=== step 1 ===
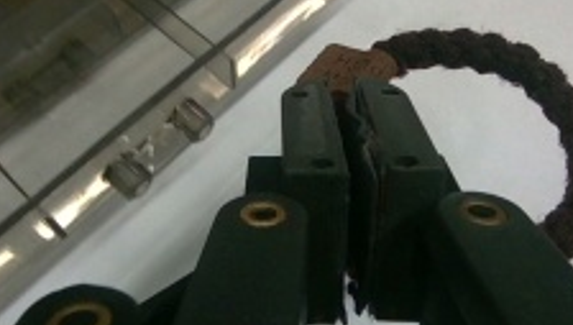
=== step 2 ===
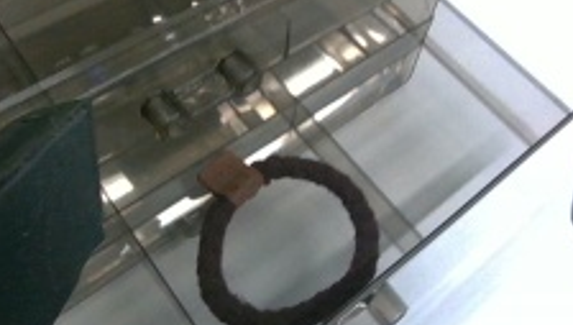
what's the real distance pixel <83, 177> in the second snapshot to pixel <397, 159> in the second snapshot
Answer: around 18.3 cm
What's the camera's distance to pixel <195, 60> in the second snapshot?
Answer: around 14.7 cm
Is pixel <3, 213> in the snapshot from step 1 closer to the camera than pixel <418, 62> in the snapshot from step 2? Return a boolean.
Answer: true
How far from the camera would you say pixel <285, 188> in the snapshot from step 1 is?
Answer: around 8.0 cm
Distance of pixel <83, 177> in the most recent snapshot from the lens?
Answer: around 8.5 cm
